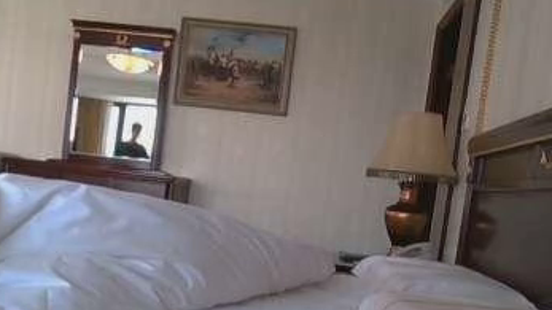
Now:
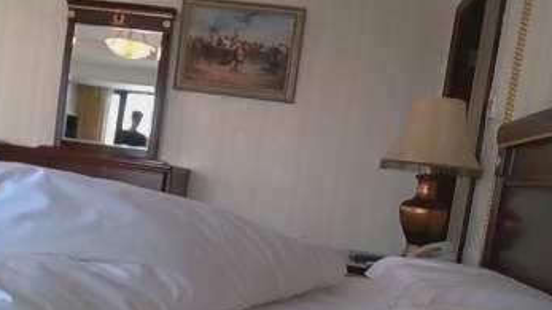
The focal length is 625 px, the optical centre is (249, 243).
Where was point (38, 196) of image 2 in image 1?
[82, 207]
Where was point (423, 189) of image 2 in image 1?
[406, 196]
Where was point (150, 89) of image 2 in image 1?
[149, 102]
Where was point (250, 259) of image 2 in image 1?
[250, 257]
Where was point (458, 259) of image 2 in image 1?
[439, 258]
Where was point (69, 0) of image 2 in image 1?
[74, 23]
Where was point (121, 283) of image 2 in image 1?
[148, 275]
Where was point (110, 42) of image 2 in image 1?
[111, 57]
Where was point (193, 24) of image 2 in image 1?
[192, 44]
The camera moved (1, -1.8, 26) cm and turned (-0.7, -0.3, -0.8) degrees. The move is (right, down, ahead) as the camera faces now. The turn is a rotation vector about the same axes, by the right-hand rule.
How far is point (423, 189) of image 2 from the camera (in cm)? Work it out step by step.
Match in image 1: (406, 196)
Lens distortion: small
Corrected for the turn = (406, 196) rotated by (0.7, 0.3, 0.8) degrees = (410, 190)
Disparity in x = 410 - 423 = -13 px
Pixels from centre = 410 - 249 = 161 px
Depth = (focal length * move right - pixels from centre * move ahead) / disparity = (625 * 1 - 161 * 26) / (-13) = (625 - 4186) / (-13) = -3561 / (-13) = 273.9 cm
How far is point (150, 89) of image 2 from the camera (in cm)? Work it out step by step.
Match in image 1: (149, 102)
Lens distortion: small
Corrected for the turn = (149, 102) rotated by (0.7, 0.3, 0.8) degrees = (154, 93)
Disparity in x = 154 - 150 = 4 px, too small to triangulate
Depth: about 407.8 cm
